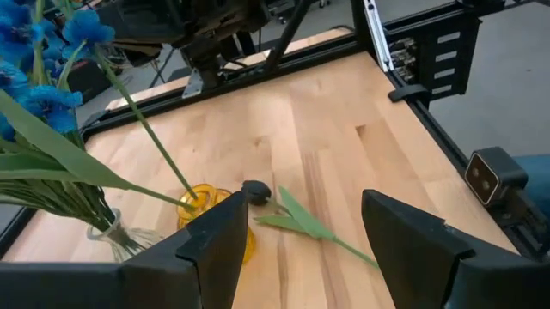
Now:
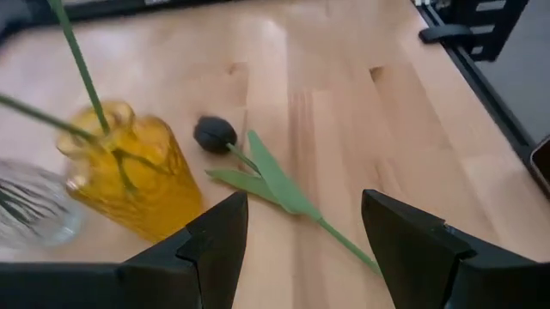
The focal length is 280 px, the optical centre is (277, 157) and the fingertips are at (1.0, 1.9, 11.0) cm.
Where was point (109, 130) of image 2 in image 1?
[199, 201]
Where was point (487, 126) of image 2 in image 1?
[440, 157]
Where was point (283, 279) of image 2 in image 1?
[317, 281]
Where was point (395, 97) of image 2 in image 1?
[375, 146]
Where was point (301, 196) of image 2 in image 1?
[320, 225]
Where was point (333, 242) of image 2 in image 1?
[347, 253]
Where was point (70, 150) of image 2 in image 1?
[188, 217]
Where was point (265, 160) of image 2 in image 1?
[292, 204]
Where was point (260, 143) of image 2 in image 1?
[287, 194]
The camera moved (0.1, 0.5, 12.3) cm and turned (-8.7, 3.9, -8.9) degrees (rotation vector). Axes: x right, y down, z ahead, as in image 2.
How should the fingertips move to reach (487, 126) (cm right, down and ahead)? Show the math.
Same point in image 1: (440, 157)
Lens distortion: small
Corrected for the turn = (440, 157) rotated by (8.7, -3.9, 8.9) degrees = (418, 138)
Disparity in x = 418 − 487 = -69 px
Pixels from centre = 418 − 277 = 141 px
Depth = (focal length × move right − pixels from centre × move ahead) / disparity = (280 × 0.1 − 141 × 12.3) / (-69) = (28 − 1734.3) / (-69) = -1706.3 / (-69) = 24.7 cm
Right of the camera ≈ 18.9 cm
Down from the camera ≈ -2.8 cm
From the fingertips = (right, down, depth) − fingertips = (18.9, -2.8, 24.7) − (1.0, 1.9, 11.0) = (17.9, -4.7, 13.7) cm
Is that point where the fingertips would close? no
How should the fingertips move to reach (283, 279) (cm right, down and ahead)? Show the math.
Same point in image 1: (317, 281)
Lens distortion: small
Corrected for the turn = (317, 281) rotated by (8.7, -3.9, 8.9) degrees = (281, 236)
Disparity in y = 236 − 279 = -43 px
Pixels from centre = 236 − 157 = 79 px
Depth = (focal length × move down − pixels from centre × move ahead) / disparity = (280 × 0.5 − 79 × 12.3) / (-43) = (140 − 971.7) / (-43) = -831.7 / (-43) = 19.3 cm
Right of the camera = (x − centre x) × depth / focal length = (283 − 277) × 19.3 / 280 = 0.4 cm
Down from the camera = (y − centre y) × depth / focal length = (279 − 157) × 19.3 / 280 = 8.4 cm
From the fingertips = (right, down, depth) − fingertips = (0.4, 8.4, 19.3) − (1.0, 1.9, 11.0) = (-0.6, 6.5, 8.3) cm
Is that point where the fingertips would close? no
